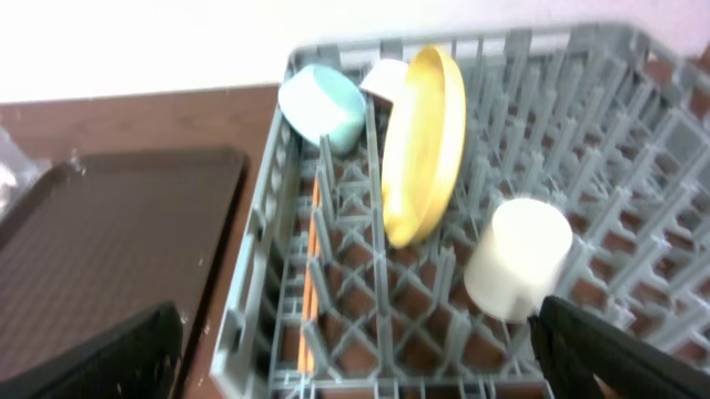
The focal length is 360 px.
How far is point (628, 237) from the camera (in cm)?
36.9
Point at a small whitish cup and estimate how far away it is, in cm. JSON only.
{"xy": [514, 267], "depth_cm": 27.0}
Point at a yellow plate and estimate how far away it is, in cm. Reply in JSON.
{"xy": [427, 120], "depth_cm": 36.6}
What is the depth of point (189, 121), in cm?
60.2
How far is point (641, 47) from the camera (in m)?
0.476
